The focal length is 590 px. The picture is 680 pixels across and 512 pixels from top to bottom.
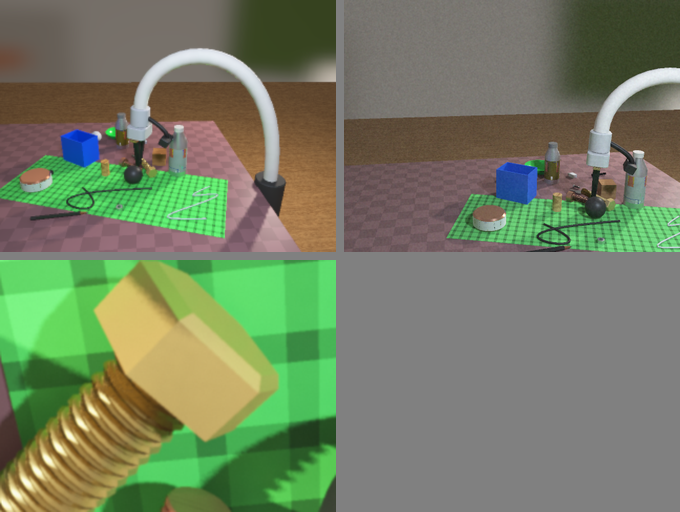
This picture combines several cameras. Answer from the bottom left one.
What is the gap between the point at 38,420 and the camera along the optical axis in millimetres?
133

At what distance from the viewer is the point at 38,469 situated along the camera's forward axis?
4.44 inches

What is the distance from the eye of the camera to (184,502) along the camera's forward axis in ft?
0.406

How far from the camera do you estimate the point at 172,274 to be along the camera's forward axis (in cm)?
10.3

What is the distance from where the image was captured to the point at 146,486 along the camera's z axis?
0.140 m

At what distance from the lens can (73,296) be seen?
12.1 centimetres

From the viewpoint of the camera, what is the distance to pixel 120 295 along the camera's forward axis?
4.05 inches

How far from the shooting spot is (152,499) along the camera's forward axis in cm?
14.1

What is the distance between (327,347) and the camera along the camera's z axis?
12.6 cm
